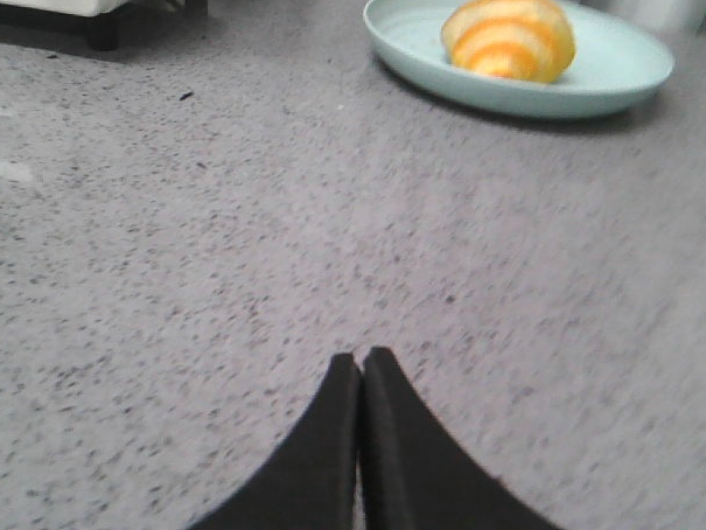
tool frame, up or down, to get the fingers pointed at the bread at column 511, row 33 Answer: up
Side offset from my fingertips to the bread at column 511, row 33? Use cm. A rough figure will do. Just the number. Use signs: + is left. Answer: -9
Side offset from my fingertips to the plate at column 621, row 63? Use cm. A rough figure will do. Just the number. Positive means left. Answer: -18
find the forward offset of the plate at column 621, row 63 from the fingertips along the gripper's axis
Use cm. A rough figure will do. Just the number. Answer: 32
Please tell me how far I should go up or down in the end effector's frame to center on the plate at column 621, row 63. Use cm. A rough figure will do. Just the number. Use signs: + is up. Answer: 4
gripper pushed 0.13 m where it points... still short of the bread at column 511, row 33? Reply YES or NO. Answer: YES
